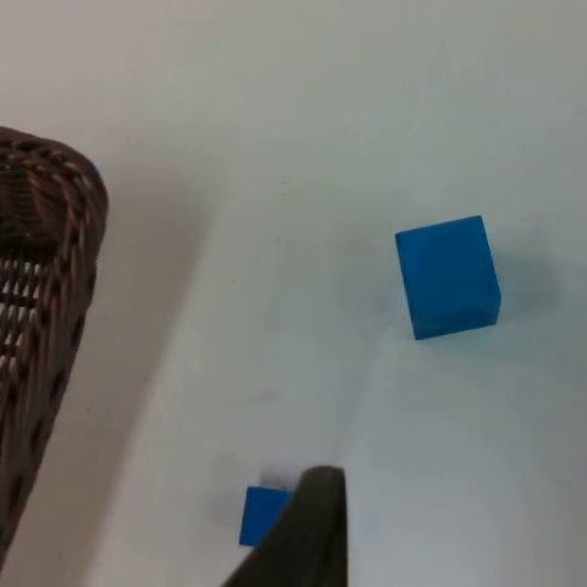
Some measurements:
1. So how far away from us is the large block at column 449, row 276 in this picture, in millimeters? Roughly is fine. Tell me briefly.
Somewhere near 399mm.
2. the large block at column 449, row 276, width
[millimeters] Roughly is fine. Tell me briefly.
roughly 50mm
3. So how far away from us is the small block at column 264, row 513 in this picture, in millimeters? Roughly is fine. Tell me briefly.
I'd estimate 391mm.
